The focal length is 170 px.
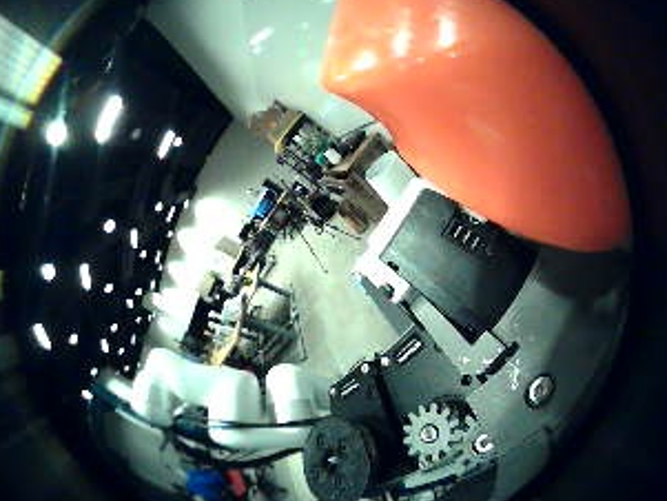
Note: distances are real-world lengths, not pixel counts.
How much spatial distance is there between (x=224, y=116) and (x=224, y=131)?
58.7 cm

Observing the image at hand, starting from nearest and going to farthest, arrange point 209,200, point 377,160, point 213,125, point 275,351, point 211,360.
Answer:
point 377,160 → point 211,360 → point 275,351 → point 213,125 → point 209,200

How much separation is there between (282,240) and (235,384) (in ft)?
16.38

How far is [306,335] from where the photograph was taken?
186.4cm

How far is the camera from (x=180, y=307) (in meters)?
4.28

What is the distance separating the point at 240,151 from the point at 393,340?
6.22m

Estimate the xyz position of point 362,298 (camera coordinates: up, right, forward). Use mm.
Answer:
(-452, 276, 1557)

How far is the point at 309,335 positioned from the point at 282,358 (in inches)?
24.74

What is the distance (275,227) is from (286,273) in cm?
193.4

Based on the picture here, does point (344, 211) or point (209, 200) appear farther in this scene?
point (209, 200)

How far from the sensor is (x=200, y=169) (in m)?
4.29

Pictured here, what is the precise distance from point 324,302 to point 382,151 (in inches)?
65.81

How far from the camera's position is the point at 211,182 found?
14.927 ft

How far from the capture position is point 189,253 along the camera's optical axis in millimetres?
4843

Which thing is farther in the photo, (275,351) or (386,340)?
(275,351)

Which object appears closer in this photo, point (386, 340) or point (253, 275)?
point (386, 340)

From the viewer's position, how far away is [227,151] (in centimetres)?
440.3

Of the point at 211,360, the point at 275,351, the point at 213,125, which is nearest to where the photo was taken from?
the point at 211,360

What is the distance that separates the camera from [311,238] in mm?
3301

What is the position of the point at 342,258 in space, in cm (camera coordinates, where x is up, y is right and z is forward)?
(-10.0, 11.5, 215.7)

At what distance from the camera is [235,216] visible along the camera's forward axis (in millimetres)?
5120

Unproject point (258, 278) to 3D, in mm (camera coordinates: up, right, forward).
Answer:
(-408, -1098, 2304)

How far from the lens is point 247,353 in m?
2.86
